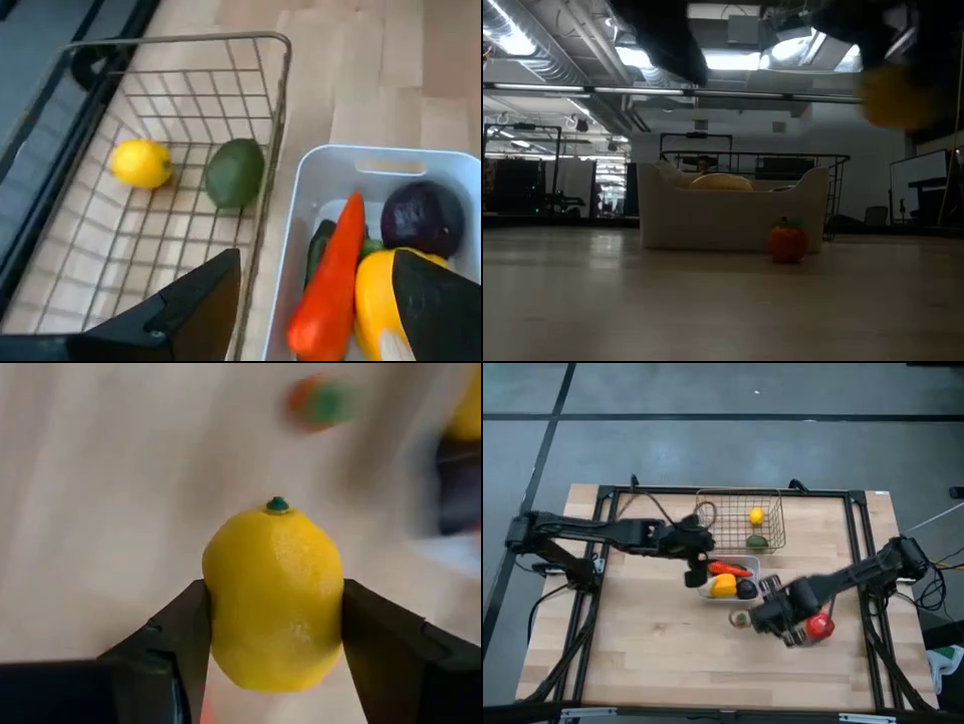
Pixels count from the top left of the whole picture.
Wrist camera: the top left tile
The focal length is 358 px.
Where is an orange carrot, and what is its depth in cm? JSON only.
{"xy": [335, 281], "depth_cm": 24.5}
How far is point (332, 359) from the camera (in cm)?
22.7
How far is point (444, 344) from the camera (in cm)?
7.8
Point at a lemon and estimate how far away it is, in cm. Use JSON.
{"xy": [141, 163], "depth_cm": 34.6}
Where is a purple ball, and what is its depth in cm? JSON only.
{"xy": [424, 215], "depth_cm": 26.3}
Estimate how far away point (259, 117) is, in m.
0.405
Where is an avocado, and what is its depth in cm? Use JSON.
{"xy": [234, 171], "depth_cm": 31.9}
